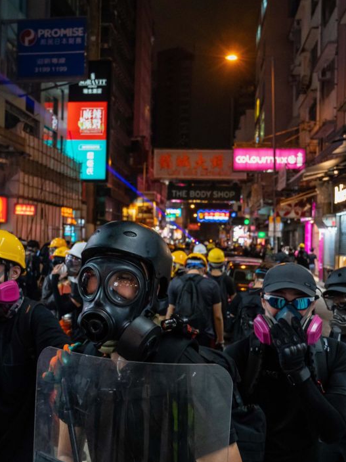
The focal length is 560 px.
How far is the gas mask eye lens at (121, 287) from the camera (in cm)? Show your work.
Edge pixels: (107, 287), (139, 287)
Actual size ≈ 12.6 cm
Apparent size = 139 - 107 = 32 px
Distance = focal length × actual size / apparent size = 560 × 12.6 / 32 = 220.5 cm
